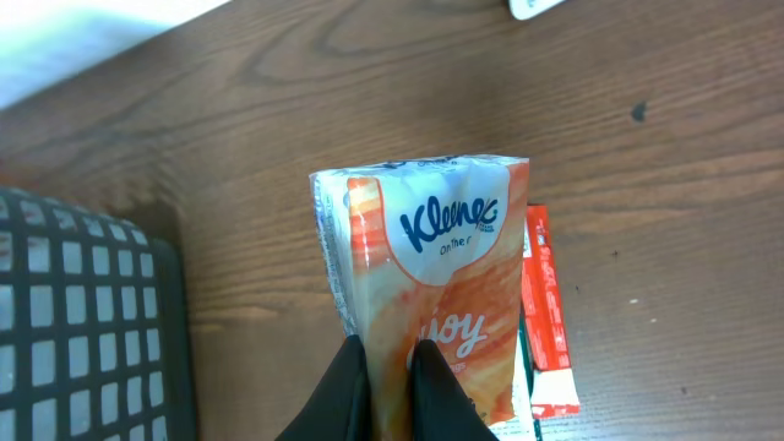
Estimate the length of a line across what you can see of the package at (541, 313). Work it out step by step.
Actual span ≈ 14.8 cm
Endpoints: (528, 214), (556, 415)
Span in the image = sqrt((556 - 528)^2 + (415 - 214)^2) = 203 px
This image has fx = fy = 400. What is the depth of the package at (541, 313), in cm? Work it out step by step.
Depth = focal length * actual span / span in the image = 400 * 14.8 / 203 = 29.2 cm
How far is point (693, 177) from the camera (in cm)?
28.7
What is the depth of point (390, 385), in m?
0.080
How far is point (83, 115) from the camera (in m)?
0.483
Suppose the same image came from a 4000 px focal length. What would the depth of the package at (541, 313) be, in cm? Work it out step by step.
Depth = focal length * actual span / span in the image = 4000 * 14.8 / 203 = 291.6 cm
